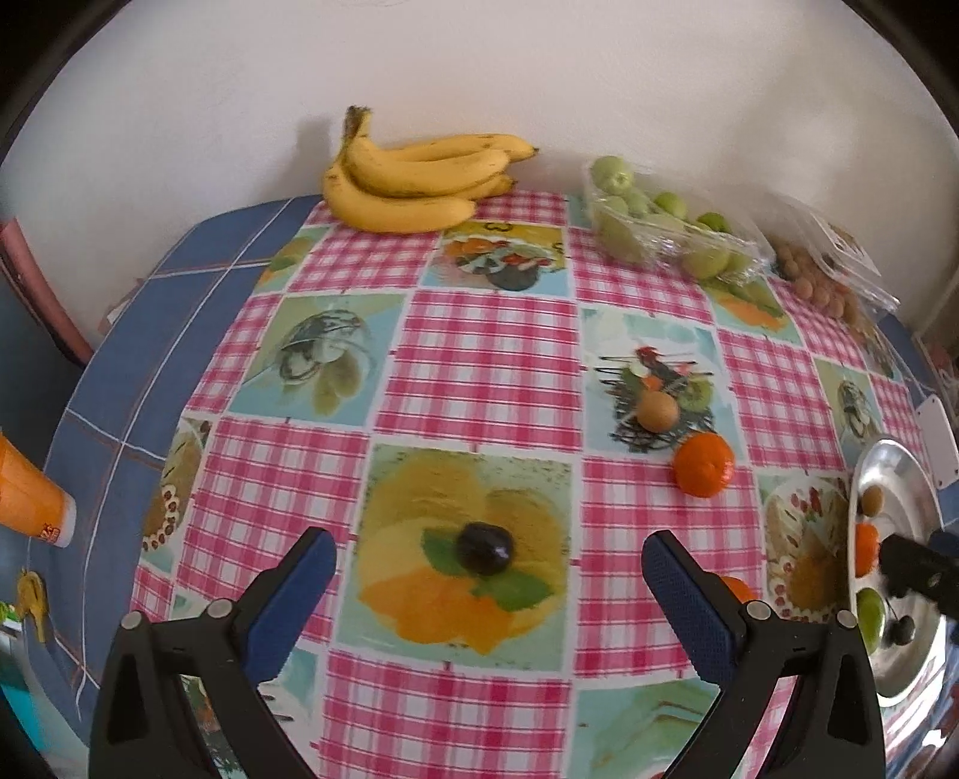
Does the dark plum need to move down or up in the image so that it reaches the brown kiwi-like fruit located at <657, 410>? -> up
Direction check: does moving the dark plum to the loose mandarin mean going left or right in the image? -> right
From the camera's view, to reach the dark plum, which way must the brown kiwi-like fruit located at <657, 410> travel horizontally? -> left
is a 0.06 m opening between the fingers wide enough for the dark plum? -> yes
